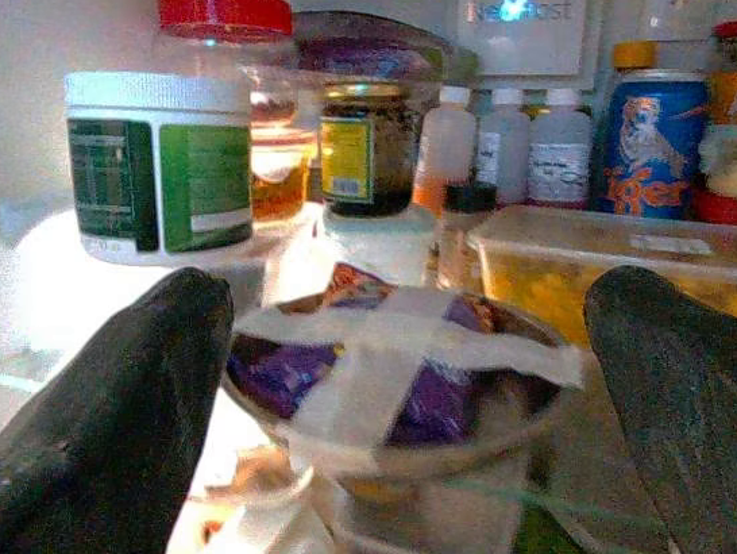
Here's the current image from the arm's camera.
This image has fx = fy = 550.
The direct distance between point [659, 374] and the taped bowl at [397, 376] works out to 0.14 metres.
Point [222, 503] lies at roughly 0.33 metres from the camera.
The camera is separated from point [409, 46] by 0.39 metres.
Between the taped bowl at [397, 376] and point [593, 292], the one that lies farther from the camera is the taped bowl at [397, 376].
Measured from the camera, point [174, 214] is 0.25 metres away.
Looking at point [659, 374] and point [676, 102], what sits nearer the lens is point [659, 374].
